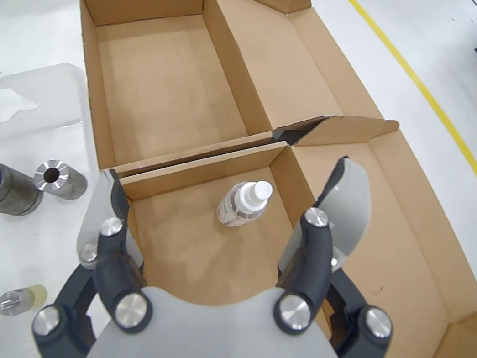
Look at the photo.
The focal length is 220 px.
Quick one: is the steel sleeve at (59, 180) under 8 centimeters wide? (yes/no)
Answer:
Yes
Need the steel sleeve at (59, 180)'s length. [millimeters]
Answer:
Approx. 60 millimeters
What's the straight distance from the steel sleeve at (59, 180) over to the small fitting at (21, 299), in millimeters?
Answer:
Approx. 124 millimeters
